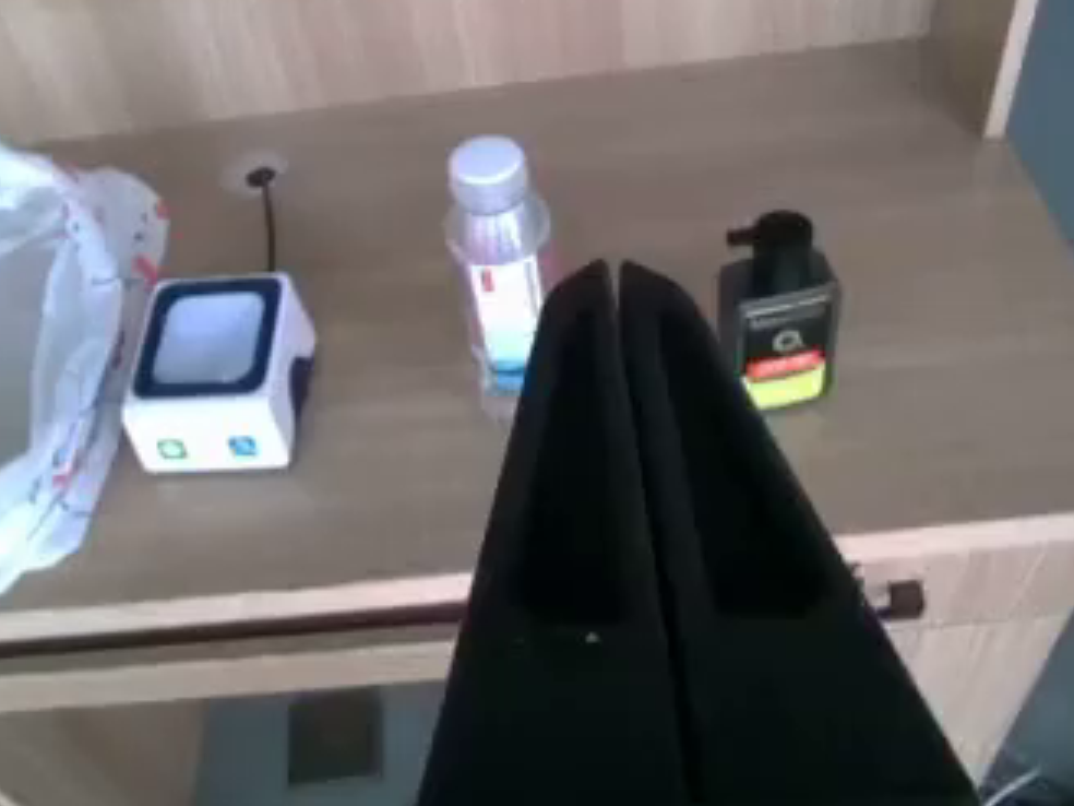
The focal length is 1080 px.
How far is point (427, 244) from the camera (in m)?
0.787
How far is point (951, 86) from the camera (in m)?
0.836
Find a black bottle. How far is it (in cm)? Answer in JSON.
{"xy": [780, 326], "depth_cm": 59.9}
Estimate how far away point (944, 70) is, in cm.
85.2
